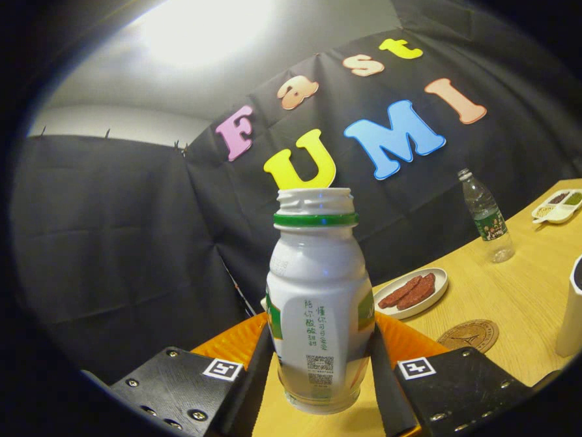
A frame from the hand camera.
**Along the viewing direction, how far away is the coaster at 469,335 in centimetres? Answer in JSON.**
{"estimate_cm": 13.9}

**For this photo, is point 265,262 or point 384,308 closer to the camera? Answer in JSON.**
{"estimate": "point 384,308"}

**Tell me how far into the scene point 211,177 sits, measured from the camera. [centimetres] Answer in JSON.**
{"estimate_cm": 110.5}

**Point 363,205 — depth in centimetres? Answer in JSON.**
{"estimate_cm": 77.5}

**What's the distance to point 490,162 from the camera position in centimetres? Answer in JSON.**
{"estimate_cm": 48.8}

